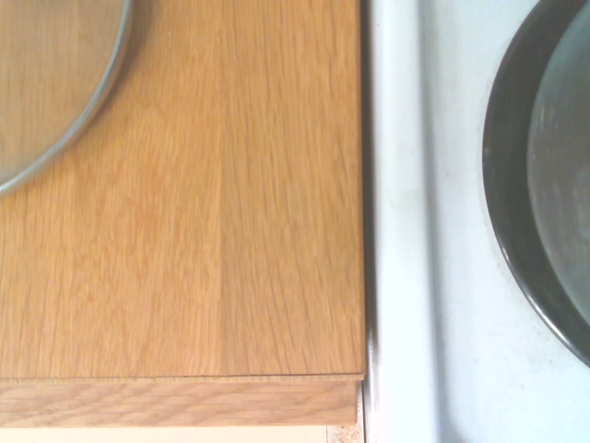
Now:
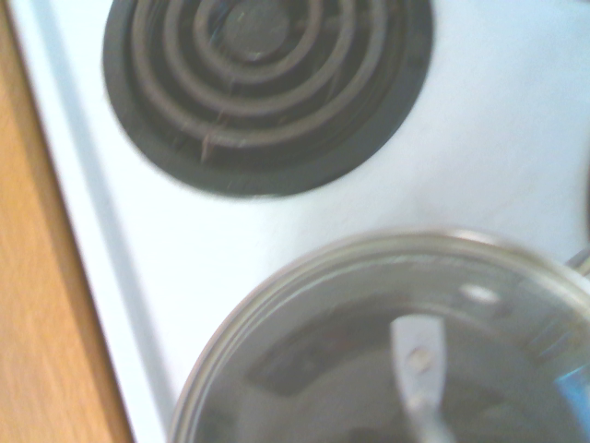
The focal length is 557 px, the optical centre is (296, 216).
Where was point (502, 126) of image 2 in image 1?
out of view
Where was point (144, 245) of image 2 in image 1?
out of view
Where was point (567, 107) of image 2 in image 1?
out of view
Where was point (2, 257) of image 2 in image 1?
out of view
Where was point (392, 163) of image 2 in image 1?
out of view
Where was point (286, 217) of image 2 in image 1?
out of view
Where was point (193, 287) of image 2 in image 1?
out of view
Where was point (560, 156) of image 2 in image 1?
out of view
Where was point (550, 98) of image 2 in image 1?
out of view
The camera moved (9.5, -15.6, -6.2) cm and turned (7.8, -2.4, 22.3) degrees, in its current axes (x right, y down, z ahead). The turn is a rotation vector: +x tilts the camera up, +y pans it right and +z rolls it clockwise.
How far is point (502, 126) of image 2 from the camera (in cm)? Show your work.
Same point in image 1: out of view, so can't triangulate
Depth by eye ≈ 29.5 cm
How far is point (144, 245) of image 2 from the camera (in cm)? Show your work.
Same point in image 1: out of view, so can't triangulate
Depth by eye ≈ 30.5 cm
